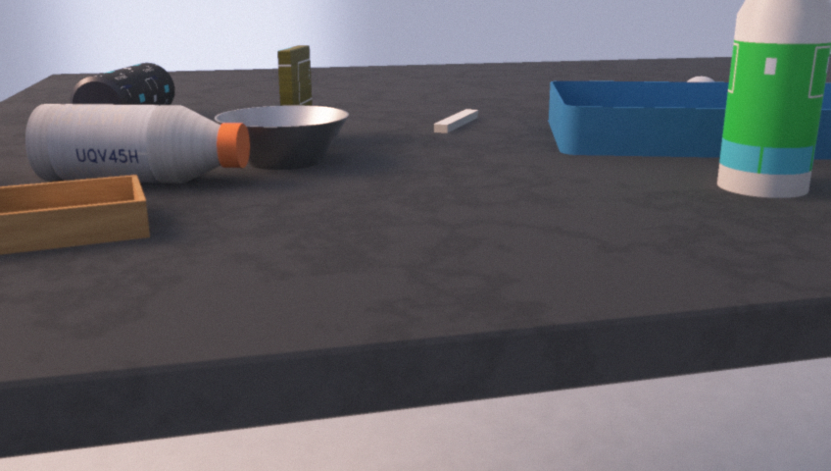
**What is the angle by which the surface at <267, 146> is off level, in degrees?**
57°

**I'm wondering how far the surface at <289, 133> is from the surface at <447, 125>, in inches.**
8.1 in

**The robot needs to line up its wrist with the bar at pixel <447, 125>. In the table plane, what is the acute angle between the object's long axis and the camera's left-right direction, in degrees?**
68°

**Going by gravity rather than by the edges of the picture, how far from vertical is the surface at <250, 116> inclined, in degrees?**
31°

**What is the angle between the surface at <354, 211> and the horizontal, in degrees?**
0°

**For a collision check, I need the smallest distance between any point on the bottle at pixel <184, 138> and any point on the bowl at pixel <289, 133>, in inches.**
0.3 in

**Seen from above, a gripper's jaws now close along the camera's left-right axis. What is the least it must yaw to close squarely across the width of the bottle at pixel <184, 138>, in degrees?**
85°

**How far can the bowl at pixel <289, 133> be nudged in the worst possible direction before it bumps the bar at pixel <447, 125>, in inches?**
4.9 in

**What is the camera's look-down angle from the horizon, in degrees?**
18°

